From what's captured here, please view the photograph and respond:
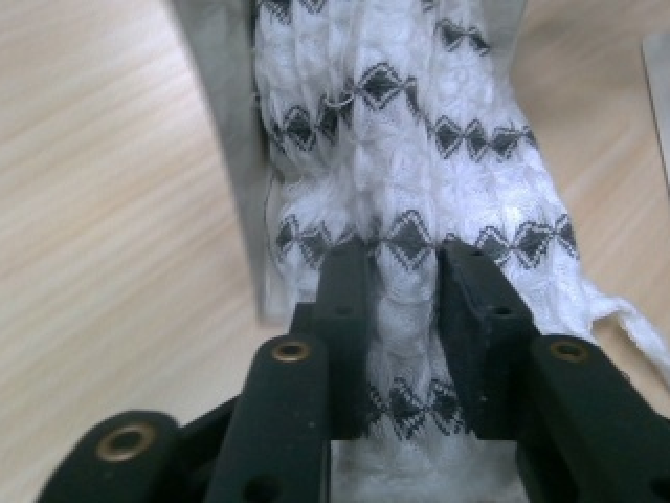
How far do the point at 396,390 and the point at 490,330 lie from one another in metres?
0.027

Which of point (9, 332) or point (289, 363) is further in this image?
point (9, 332)

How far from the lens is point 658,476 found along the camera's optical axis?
0.147ft

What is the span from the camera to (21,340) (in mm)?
122

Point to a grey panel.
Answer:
[241,156]

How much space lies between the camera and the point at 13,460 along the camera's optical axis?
0.108 metres

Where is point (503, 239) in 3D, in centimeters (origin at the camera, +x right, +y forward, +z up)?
(3.8, 10.0, 0.3)

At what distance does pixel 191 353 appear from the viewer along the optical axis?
119mm

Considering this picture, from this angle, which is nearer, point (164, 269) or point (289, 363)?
point (289, 363)

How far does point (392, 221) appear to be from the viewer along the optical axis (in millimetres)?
91

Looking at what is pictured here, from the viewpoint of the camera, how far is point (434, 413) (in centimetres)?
8.7

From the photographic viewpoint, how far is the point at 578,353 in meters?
0.066

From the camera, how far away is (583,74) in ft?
0.530

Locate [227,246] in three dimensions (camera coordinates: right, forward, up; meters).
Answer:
(-0.031, 0.133, 0.001)

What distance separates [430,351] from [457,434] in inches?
0.65

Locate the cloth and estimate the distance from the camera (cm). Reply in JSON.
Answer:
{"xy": [407, 135], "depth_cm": 9.5}

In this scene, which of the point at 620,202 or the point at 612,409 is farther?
the point at 620,202

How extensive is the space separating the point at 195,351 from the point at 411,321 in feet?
0.196

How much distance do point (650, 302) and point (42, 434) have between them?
0.520 ft
